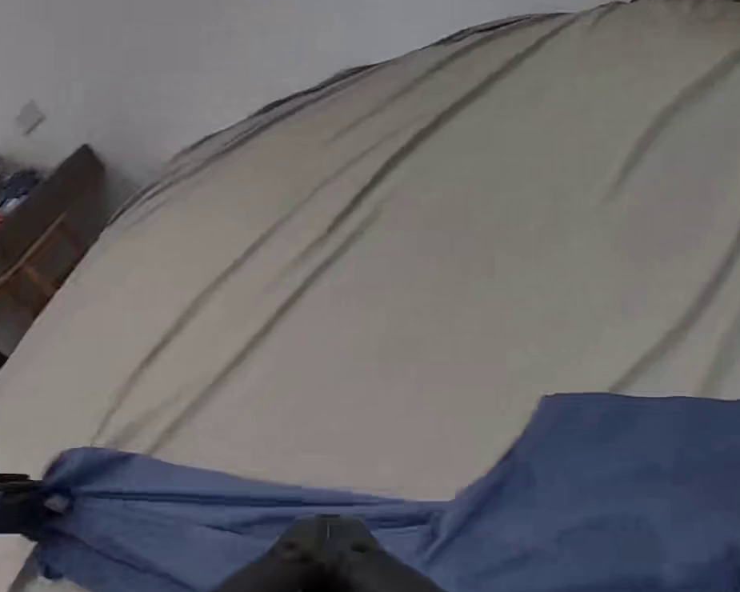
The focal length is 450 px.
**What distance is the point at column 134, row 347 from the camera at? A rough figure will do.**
The depth is 60 cm.

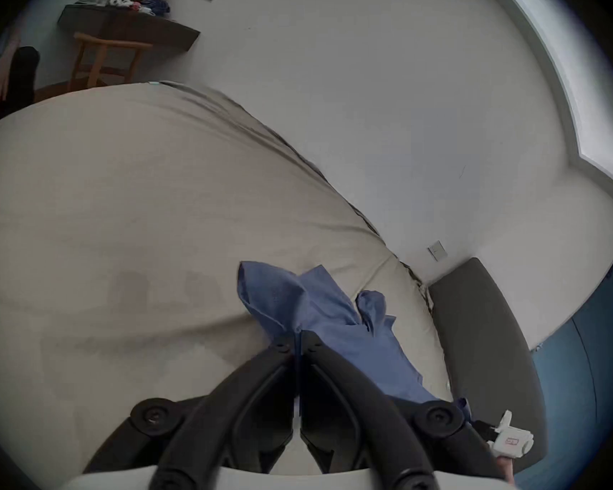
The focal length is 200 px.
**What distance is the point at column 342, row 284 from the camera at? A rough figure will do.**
The depth is 54 cm.

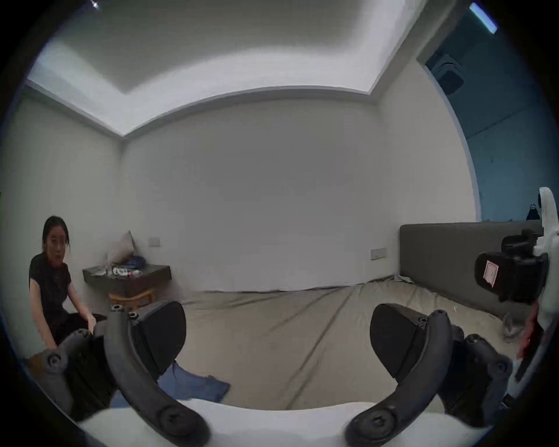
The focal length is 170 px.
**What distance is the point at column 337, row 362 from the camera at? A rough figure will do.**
The depth is 49 cm.

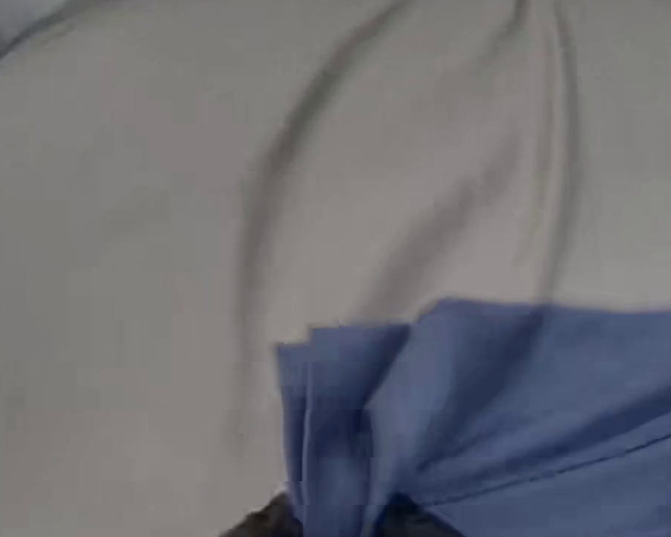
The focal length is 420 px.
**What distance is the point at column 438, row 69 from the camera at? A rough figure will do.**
The depth is 30 cm.

